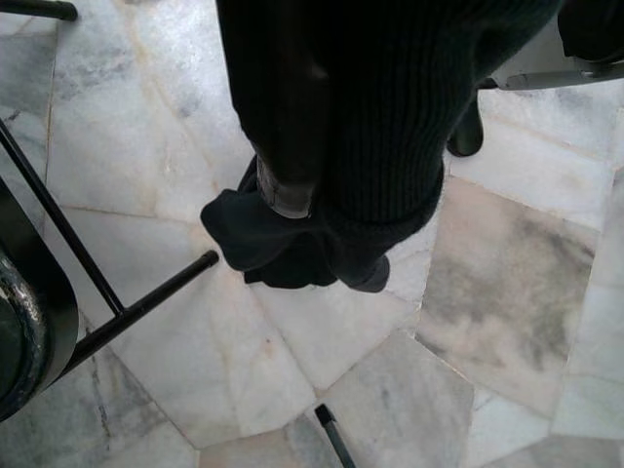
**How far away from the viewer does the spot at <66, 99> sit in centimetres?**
57.4 centimetres

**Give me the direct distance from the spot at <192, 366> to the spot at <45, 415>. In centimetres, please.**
24.6 centimetres

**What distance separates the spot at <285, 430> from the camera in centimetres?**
66.7 centimetres

